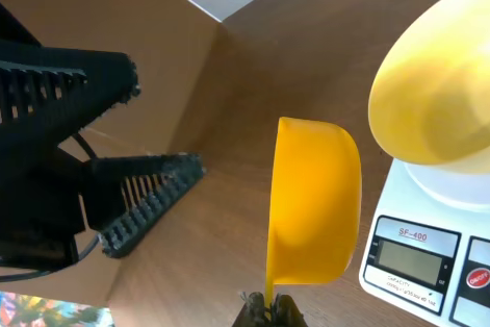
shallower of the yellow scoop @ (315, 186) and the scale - The yellow scoop.
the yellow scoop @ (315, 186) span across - 2.7 centimeters.
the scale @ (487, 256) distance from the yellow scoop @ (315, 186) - 16.1 centimeters.
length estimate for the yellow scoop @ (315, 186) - 5.3 centimeters.
